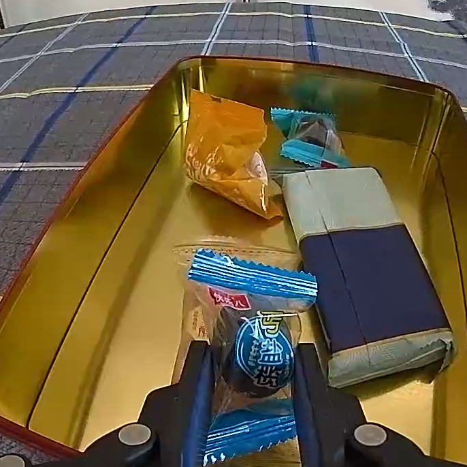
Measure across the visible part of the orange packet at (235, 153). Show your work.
Physical size ≈ 5.2 cm
Edge pixels: (231, 201), (241, 102)
Size in pixels = √((241 − 231)² + (201 − 102)²) = 100 px
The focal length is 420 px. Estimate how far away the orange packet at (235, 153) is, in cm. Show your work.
Depth = focal length × physical size / size in pixels = 420 × 5.2 / 100 = 21.8 cm
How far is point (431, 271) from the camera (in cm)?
20.1
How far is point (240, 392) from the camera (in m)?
0.107
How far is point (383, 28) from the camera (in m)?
0.450
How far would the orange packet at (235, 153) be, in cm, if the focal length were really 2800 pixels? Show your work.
Depth = focal length × physical size / size in pixels = 2800 × 5.2 / 100 = 145.6 cm
